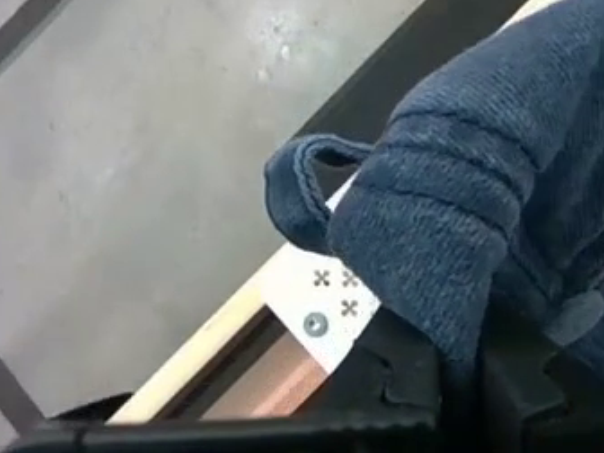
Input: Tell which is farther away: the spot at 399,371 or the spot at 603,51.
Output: the spot at 603,51
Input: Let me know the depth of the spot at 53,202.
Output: 1.46 m
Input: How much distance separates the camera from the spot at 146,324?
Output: 1.36 m
